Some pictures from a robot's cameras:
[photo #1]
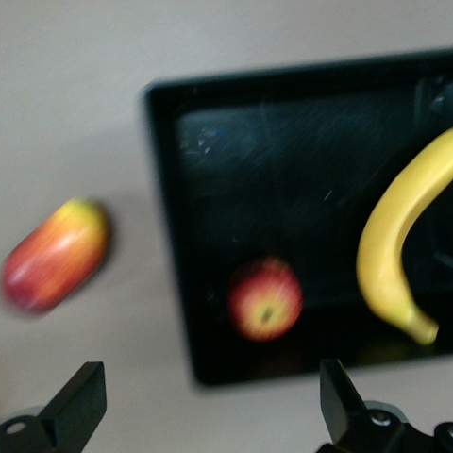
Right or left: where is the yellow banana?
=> right
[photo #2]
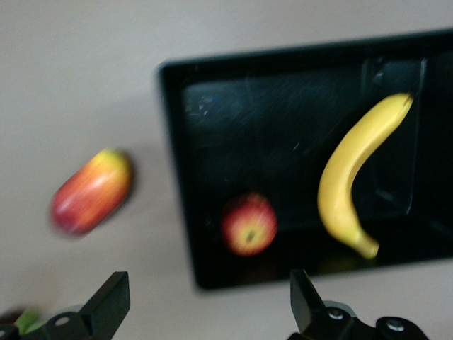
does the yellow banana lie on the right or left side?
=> right
